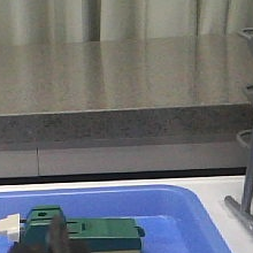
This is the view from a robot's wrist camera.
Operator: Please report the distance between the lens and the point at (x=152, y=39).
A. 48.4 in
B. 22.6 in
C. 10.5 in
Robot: A.
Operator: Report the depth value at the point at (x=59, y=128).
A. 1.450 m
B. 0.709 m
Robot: B.
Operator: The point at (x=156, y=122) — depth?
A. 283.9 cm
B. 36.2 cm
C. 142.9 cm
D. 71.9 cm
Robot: D.
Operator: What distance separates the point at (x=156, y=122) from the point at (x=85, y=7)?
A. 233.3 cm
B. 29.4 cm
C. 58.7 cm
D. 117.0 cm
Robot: C.
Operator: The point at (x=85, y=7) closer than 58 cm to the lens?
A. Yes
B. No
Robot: B.
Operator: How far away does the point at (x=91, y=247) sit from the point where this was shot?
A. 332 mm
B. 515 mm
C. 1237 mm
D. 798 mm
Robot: B.
